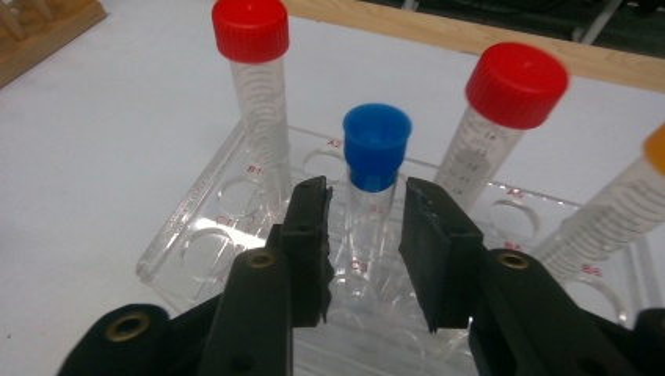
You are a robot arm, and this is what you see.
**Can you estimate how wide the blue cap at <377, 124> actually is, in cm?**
1.2 cm

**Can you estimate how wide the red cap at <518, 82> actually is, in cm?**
1.9 cm

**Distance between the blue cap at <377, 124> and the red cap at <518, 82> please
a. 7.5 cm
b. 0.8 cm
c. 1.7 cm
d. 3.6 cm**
d.

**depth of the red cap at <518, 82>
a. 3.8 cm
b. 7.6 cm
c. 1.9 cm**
b.

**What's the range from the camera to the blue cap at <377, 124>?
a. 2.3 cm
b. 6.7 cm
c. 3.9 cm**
b.

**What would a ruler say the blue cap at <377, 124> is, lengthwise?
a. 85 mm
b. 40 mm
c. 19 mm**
c.

